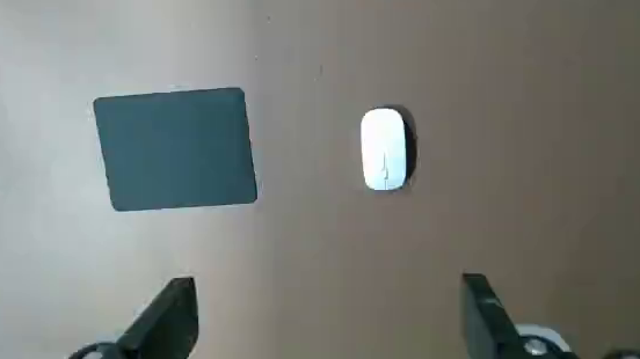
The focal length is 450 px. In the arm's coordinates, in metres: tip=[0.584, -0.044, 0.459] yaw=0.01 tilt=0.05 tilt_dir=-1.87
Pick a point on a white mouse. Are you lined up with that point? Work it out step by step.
White mouse: at (383, 125)
Where the gripper would land: (357, 106)
Error right in the image ≈ 0.034 m
Error up in the image ≈ -0.023 m
Image right, in the arm's axes = (cos(yaw), sin(yaw)) = (cos(0.01), sin(0.01)) = (1.000, 0.010)
Image up, in the arm's axes = (-sin(yaw), cos(yaw)) = (-0.010, 1.000)
Move = error right × image right + error up × image up = 0.034 × (1.000, 0.010) + (-0.023) × (-0.010, 1.000) = (0.034, -0.023) m
Target = tip + move = (0.584, -0.044) + (0.034, -0.023) = (0.618, -0.067) m
Length of the move = √(0.034² + (-0.023)²) = 0.041 m
Lined up (within 0.02 m)? 0.041 ≥ 0.02, so no
